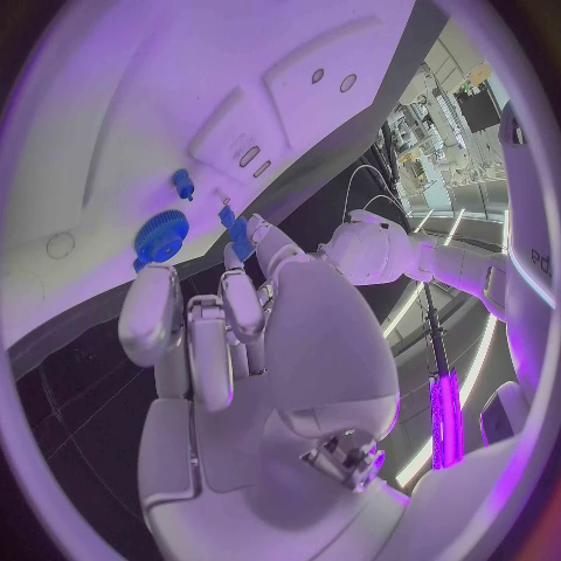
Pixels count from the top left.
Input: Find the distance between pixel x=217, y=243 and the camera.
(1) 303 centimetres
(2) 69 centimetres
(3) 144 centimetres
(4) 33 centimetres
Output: 4
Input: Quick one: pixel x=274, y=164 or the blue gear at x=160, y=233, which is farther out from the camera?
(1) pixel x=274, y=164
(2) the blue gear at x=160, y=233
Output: 1
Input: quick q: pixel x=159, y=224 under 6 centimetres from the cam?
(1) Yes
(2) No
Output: 2
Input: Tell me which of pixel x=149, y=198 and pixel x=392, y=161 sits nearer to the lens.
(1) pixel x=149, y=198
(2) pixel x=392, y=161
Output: 1
